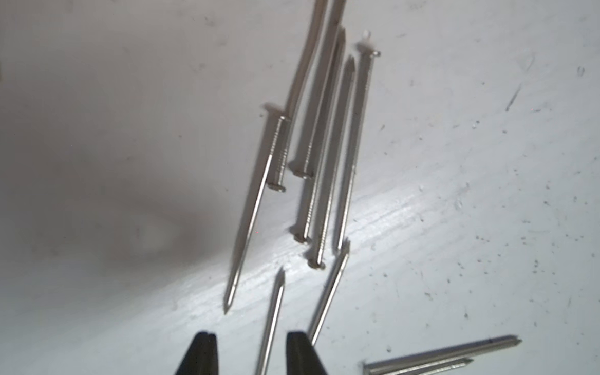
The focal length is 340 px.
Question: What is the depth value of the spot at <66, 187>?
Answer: Roughly 11.0cm.

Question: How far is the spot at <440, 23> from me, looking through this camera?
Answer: Roughly 13.3cm.

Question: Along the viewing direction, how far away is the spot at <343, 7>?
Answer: Roughly 12.2cm.

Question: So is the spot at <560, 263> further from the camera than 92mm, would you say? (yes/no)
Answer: Yes.

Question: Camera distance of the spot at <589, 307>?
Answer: Roughly 18.5cm.

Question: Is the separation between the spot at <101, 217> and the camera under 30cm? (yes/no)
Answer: Yes.

